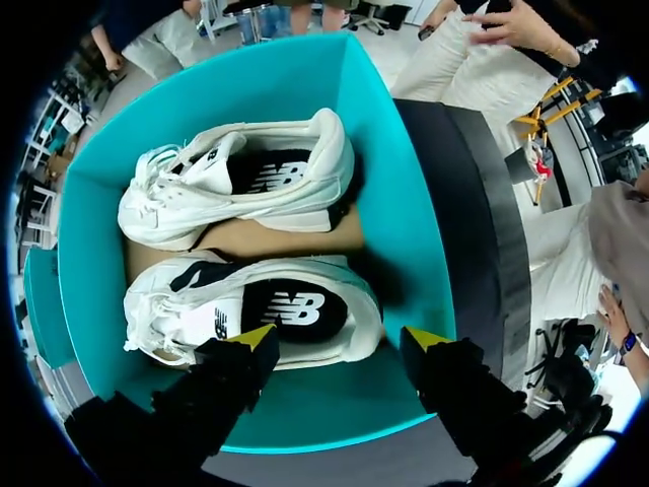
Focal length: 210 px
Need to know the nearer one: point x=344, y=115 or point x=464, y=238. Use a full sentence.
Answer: Of point x=344, y=115 and point x=464, y=238, the one in front from the camera's view is point x=344, y=115.
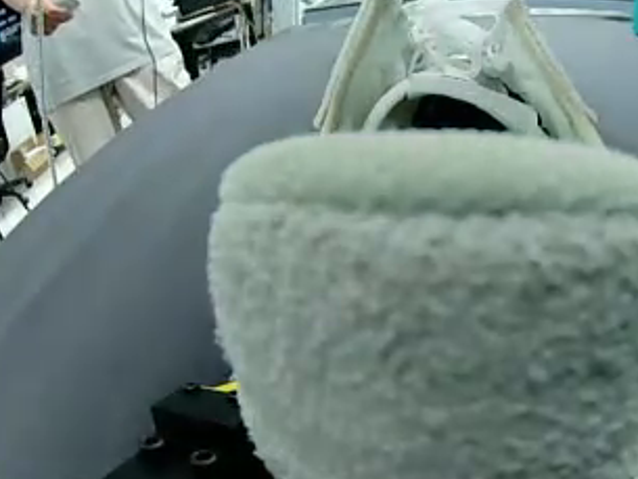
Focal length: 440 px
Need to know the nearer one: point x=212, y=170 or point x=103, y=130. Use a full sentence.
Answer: Of point x=212, y=170 and point x=103, y=130, the one in front from the camera's view is point x=212, y=170.
